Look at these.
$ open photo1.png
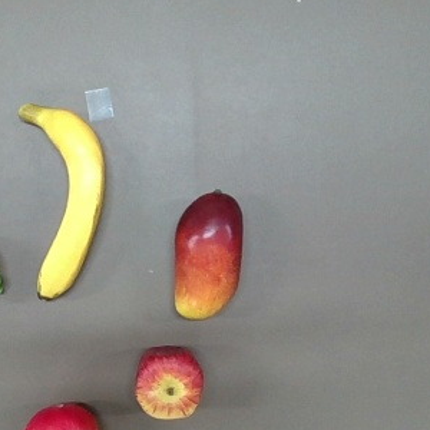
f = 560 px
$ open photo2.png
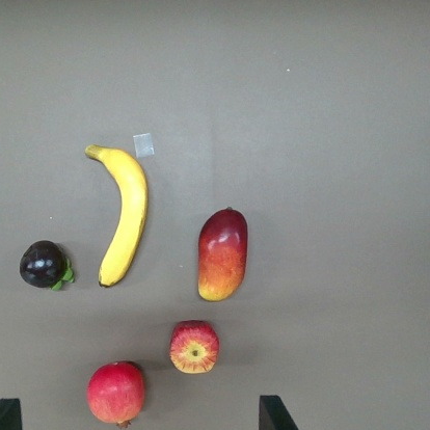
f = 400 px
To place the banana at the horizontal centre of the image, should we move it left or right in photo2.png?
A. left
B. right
B.
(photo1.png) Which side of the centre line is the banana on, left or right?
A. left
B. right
A.
